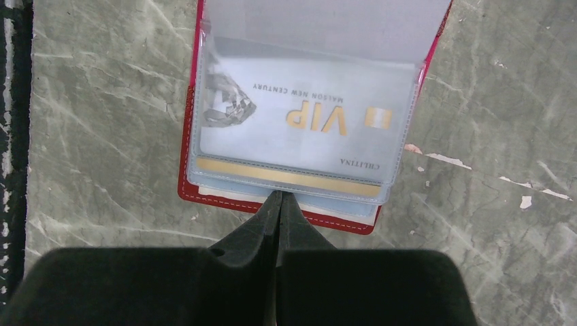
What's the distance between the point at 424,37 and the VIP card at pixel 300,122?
2.5 in.

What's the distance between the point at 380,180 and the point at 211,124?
3.2 in.

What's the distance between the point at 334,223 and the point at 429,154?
2.4 in.

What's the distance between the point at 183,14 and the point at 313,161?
3.4 in.

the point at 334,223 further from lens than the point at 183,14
Yes.

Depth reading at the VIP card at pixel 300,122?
5.1 in.

